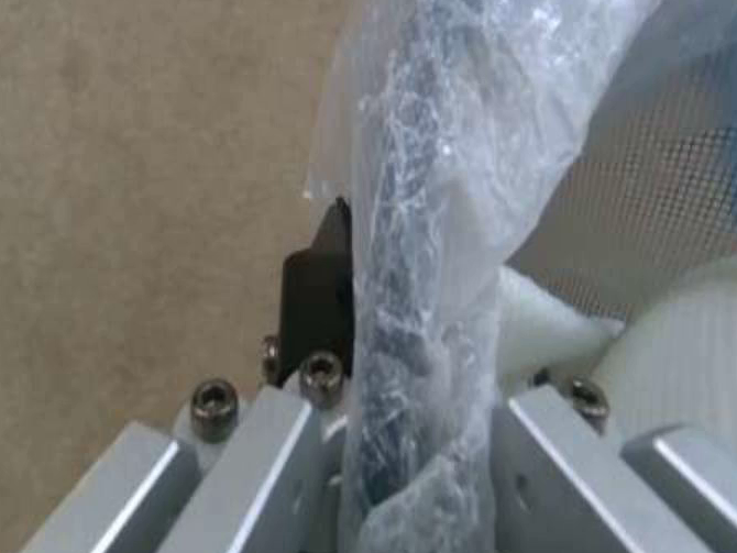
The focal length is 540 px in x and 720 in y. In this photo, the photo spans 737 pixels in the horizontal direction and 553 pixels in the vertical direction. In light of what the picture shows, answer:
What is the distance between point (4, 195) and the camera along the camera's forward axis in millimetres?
427

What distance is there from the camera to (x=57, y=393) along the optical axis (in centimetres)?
38.3

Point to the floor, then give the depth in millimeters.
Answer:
(35, 209), 429 millimeters

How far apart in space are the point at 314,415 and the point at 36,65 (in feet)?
1.72

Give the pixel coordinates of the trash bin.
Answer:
(463, 98)

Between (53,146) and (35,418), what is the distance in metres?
0.19

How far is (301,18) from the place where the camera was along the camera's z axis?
56.5cm

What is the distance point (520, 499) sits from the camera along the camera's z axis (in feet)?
0.30

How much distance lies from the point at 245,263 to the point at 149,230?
0.09 m

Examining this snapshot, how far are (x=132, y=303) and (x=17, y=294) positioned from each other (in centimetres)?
9.3

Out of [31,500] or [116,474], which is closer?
[116,474]

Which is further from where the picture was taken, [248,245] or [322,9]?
[322,9]

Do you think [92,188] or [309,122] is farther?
[309,122]

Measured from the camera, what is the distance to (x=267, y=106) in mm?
516

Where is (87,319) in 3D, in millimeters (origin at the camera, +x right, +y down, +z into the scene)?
(-223, 26, 406)

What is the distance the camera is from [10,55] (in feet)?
1.56

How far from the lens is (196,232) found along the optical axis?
452 millimetres

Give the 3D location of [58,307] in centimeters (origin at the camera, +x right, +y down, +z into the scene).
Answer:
(-24.8, 1.9, 40.5)

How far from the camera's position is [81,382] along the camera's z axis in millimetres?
389
